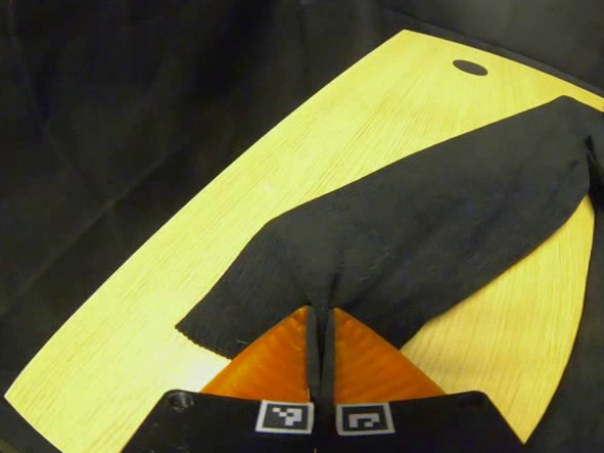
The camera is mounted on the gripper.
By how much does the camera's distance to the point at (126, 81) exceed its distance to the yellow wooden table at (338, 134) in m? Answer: 0.046 meters
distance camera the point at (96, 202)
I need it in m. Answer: 0.319 meters
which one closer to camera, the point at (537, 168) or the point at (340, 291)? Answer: the point at (340, 291)
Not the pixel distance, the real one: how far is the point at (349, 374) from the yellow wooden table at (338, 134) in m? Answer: 0.202 meters
